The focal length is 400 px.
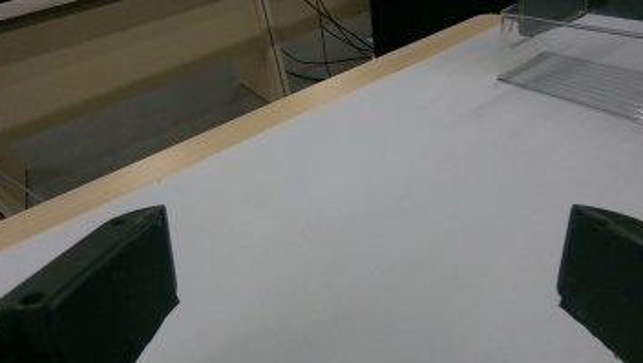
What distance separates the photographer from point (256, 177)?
1.234 feet

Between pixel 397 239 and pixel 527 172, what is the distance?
12.9 centimetres

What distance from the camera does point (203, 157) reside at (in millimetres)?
456

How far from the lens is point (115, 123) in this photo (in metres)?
2.183

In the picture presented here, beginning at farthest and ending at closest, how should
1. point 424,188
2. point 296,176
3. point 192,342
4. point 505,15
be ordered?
point 505,15, point 296,176, point 424,188, point 192,342

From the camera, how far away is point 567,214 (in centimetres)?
27.8

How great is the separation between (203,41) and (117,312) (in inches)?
66.17

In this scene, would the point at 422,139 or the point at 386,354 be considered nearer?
the point at 386,354

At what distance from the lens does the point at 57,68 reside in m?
1.380

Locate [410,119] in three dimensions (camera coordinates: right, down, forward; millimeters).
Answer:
(93, -65, 416)

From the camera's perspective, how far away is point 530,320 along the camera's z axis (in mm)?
220

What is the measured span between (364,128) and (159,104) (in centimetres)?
214.0

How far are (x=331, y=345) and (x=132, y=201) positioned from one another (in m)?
0.251

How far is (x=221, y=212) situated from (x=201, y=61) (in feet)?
4.699

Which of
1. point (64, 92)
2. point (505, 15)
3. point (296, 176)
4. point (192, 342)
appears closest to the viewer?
point (192, 342)

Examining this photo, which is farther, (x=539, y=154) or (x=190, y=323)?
(x=539, y=154)

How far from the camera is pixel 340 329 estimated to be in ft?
0.773

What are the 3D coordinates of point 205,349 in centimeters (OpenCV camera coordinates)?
(-7.0, 10.2, 24.0)

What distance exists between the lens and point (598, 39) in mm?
389

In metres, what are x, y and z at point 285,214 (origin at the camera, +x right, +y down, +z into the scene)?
(-0.029, 0.027, 0.328)

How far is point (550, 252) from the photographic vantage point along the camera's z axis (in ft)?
0.834

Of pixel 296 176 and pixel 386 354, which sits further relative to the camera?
pixel 296 176
